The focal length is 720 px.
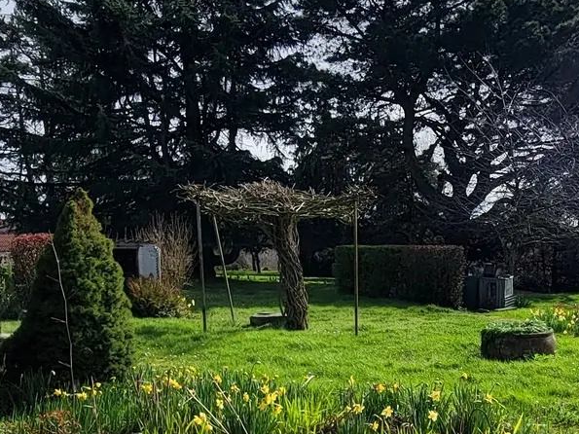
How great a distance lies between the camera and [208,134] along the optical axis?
83.7 feet

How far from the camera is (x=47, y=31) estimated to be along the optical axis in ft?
80.4

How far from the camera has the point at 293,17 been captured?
25.5 m

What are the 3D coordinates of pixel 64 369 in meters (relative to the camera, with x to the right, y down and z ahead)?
(-1.95, 1.42, 6.92)

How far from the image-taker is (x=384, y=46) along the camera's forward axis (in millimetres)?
22858

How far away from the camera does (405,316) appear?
13.4 metres

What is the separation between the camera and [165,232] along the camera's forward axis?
2038cm

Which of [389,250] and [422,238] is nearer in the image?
[389,250]

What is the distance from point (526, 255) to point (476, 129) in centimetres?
496

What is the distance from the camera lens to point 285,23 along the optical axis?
2542 cm

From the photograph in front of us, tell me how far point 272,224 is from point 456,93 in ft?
42.8

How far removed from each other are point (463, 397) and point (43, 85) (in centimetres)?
2222

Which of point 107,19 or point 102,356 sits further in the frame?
point 107,19

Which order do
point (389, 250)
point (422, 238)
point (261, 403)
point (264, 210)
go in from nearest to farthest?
point (261, 403), point (264, 210), point (389, 250), point (422, 238)

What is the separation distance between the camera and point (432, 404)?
497 cm

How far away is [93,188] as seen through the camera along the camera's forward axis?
24019 mm

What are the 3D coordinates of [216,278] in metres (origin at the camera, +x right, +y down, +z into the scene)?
(-2.01, 1.98, 22.79)

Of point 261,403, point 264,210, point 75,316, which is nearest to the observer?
point 261,403

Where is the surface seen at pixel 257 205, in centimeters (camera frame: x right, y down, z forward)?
(-39, -12, 1181)

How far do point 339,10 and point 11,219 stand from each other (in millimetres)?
12324

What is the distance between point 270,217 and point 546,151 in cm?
1148

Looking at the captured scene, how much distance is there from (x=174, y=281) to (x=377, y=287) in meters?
4.85

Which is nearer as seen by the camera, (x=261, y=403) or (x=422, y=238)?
(x=261, y=403)
